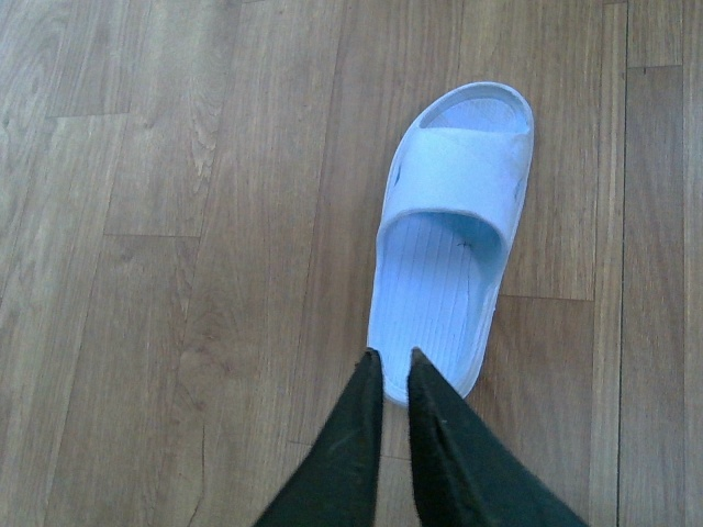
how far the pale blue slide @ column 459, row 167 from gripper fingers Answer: 20.2 centimeters
